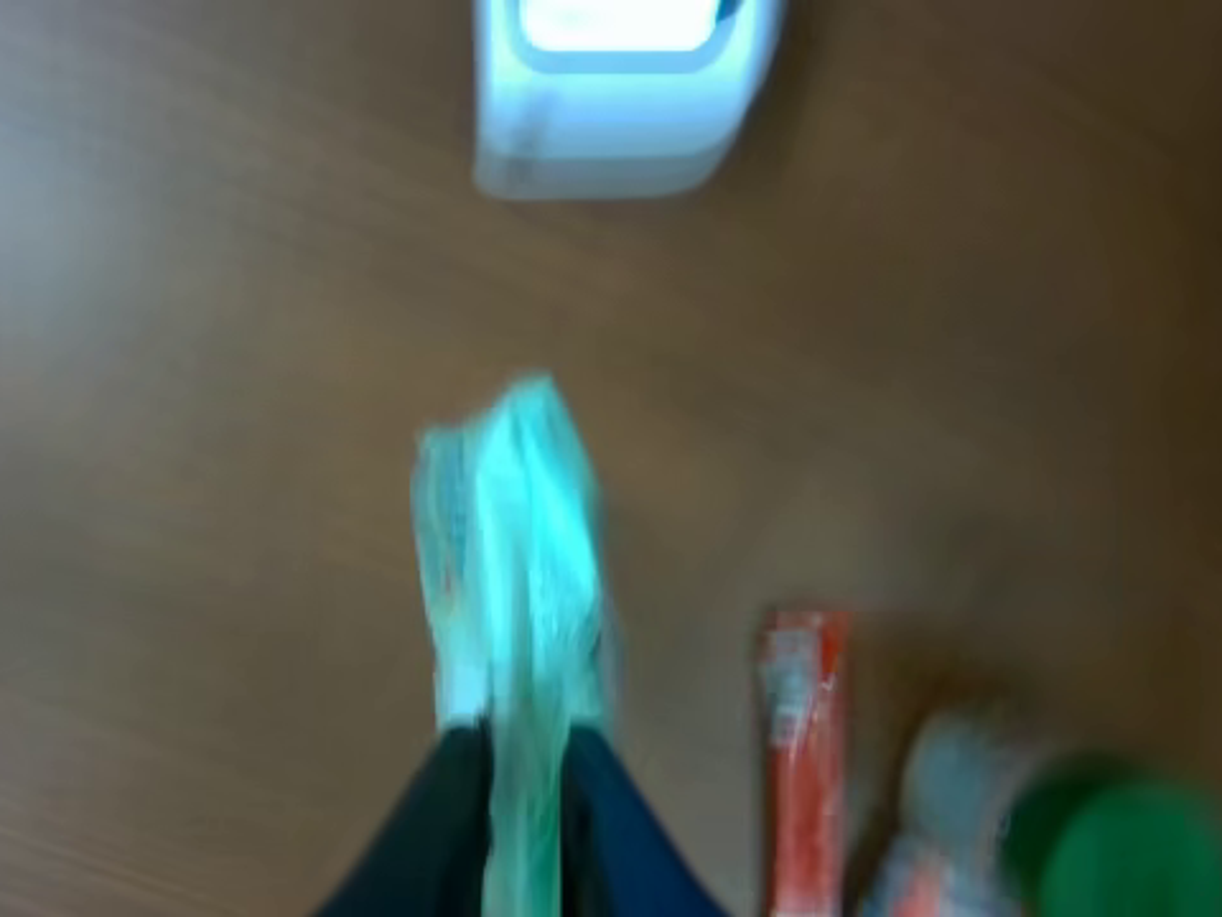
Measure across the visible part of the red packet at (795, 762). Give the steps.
Real size ≈ 2.9 cm
Opposite edges: (770, 762), (843, 762)
Apparent size = 843 − 770 = 73 px
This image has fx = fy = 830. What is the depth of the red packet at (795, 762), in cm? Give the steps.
Depth = focal length × real size / apparent size = 830 × 2.9 / 73 = 33.0 cm
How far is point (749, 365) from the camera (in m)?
0.324
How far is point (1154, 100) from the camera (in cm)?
33.4
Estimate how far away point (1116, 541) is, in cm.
34.5
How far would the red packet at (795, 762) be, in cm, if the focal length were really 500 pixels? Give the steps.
Depth = focal length × real size / apparent size = 500 × 2.9 / 73 = 19.9 cm
